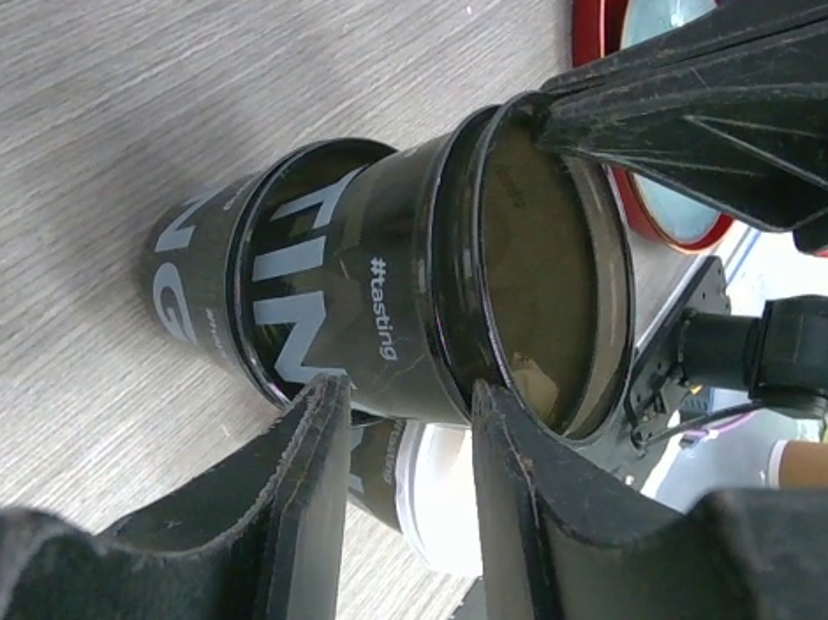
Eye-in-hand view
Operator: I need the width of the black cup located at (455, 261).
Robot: approx. 13.5 centimetres
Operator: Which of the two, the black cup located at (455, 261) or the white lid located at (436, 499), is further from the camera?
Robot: the white lid
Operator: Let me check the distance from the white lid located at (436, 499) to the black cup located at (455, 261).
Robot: approx. 12.7 centimetres
